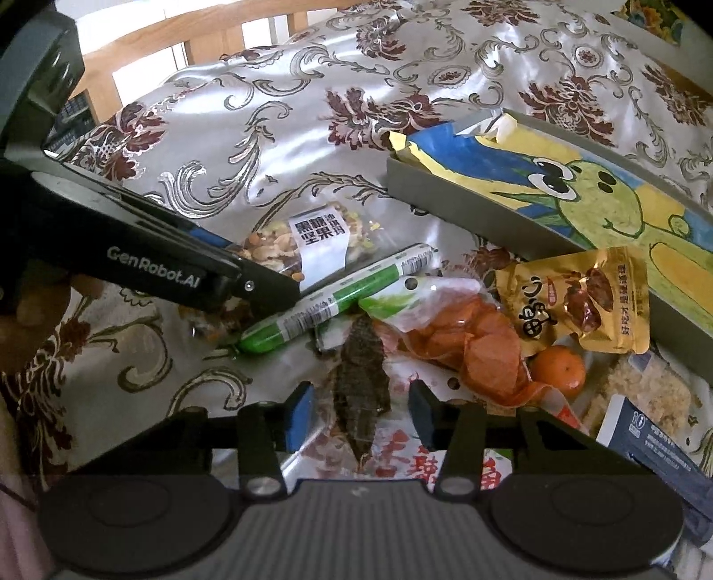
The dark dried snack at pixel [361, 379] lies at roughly 151 millimeters from the camera.
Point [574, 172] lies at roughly 289 millimeters from the camera.
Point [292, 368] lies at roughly 167 millimeters from the camera.
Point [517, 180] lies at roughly 277 millimeters from the camera.
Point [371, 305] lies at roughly 188 millimeters from the camera.
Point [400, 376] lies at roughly 170 millimeters from the camera.
